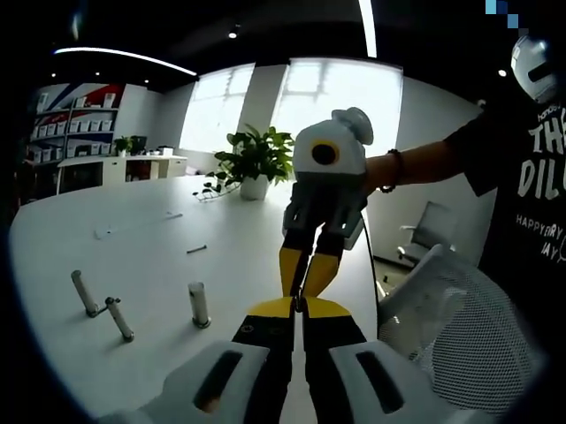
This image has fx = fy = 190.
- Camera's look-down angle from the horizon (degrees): 16
